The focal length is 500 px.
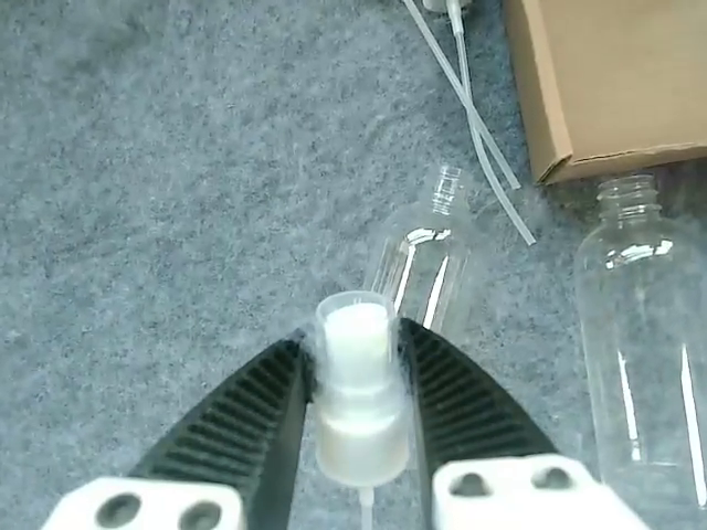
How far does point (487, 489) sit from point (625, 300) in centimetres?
14.9

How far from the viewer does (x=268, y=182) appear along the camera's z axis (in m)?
0.22

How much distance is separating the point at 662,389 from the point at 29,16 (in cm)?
33.0

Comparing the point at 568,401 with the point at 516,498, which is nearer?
the point at 516,498

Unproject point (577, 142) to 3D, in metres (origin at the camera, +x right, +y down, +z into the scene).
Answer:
(0.089, -0.048, 0.199)

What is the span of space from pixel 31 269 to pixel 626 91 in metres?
0.27

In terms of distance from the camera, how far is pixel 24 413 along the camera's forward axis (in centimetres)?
24.0

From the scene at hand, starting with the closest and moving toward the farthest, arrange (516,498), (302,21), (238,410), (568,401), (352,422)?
1. (516,498)
2. (238,410)
3. (352,422)
4. (568,401)
5. (302,21)

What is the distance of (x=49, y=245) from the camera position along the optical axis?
0.785ft

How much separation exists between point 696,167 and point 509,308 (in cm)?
8.9

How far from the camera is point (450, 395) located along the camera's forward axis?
0.10m

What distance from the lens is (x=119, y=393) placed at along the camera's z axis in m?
0.23

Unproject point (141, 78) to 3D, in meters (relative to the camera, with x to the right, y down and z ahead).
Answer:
(-0.097, -0.086, 0.233)

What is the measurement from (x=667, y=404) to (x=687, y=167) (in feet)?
0.30

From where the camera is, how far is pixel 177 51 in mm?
230

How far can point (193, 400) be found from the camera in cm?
22.5

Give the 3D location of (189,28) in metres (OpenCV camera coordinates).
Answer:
(-0.074, -0.108, 0.229)

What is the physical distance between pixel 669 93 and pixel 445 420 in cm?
17.4

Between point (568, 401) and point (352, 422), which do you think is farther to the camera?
point (568, 401)

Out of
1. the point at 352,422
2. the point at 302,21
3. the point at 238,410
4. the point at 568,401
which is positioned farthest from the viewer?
the point at 302,21

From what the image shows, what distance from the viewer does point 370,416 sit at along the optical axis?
0.12 m

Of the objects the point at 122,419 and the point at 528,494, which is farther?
the point at 122,419

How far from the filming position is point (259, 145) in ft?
0.73
